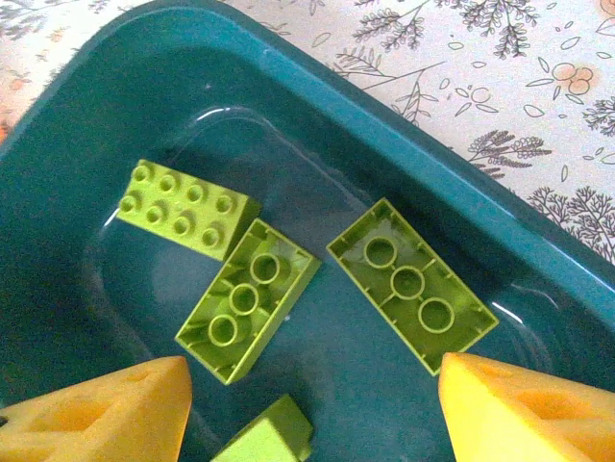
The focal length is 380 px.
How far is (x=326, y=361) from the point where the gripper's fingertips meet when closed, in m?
0.08

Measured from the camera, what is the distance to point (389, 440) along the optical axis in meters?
0.16

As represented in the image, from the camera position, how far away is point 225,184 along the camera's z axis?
0.632 feet

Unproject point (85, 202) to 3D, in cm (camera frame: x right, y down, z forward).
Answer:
(-11.2, -1.4, 18.5)

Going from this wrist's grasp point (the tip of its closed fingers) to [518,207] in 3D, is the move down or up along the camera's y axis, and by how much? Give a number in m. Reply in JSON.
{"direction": "up", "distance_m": 0.042}

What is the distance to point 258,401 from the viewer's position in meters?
0.17

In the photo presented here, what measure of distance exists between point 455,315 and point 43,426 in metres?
0.13

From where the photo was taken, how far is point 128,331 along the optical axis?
0.19 m

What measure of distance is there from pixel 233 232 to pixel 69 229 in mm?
88

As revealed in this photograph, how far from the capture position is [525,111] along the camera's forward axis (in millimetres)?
171

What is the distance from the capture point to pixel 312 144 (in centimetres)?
17.8

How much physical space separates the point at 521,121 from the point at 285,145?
110 mm

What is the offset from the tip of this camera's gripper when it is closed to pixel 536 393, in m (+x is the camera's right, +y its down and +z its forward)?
(0.042, -0.005, -0.023)

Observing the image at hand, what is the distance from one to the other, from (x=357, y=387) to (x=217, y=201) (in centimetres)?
10.3

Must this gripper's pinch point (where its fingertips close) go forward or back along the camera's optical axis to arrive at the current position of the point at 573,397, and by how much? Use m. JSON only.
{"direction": "back", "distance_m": 0.025}

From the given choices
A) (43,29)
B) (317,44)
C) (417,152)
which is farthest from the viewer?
(43,29)

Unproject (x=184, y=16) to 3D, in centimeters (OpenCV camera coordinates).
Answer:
(-4.9, -8.3, 14.5)

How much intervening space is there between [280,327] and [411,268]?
0.07m

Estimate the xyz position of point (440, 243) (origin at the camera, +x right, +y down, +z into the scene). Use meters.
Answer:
(0.055, 0.006, 0.159)

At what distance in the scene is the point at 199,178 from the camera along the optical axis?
0.18 metres

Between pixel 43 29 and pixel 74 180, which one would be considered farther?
pixel 43 29

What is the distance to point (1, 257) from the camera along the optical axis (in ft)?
0.53

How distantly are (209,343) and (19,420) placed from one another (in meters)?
0.10

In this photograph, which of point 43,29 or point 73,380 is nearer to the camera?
point 73,380

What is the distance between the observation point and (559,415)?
0.07 meters

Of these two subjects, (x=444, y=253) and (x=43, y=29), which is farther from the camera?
(x=43, y=29)

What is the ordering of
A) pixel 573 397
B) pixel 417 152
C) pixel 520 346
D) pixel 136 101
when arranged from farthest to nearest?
pixel 136 101 > pixel 520 346 > pixel 417 152 > pixel 573 397
